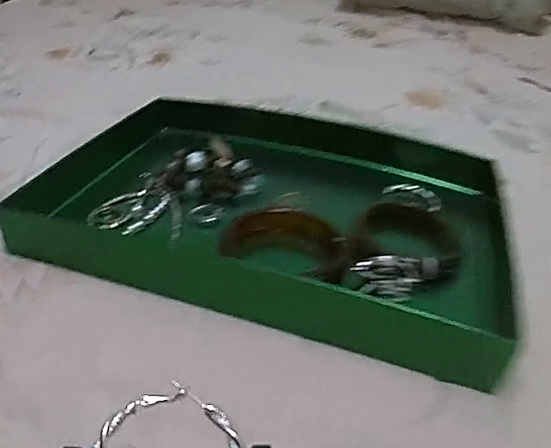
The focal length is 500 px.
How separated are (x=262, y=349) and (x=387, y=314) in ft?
0.200

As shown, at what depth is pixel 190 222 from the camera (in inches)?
12.62

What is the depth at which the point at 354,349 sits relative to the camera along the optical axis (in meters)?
0.234

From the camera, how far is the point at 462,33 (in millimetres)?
1067

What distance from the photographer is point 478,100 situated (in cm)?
65.2

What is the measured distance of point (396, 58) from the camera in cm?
79.8

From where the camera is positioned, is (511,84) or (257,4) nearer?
(511,84)

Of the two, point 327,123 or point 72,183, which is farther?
point 327,123

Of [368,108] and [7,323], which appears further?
[368,108]

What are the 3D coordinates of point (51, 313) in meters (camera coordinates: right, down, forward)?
(-0.117, 0.045, 0.241)

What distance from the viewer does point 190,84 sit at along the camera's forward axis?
0.573 meters

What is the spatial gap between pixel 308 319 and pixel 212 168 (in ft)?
0.571

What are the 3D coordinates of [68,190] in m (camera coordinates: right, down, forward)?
(-0.146, -0.028, 0.339)

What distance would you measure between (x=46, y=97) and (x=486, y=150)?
1.604ft

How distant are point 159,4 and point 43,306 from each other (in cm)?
115.9

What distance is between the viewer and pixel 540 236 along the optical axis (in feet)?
1.151

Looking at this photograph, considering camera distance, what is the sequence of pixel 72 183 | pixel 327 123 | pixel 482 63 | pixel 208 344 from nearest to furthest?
pixel 208 344 < pixel 72 183 < pixel 327 123 < pixel 482 63

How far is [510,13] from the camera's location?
1.045 metres

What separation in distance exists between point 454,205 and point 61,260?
0.285 m

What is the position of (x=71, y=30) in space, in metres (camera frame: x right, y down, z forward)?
(-0.398, -0.424, 0.935)

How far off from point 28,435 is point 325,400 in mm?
130

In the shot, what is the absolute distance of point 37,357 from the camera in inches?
8.40

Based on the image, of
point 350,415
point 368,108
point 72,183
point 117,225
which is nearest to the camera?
point 350,415
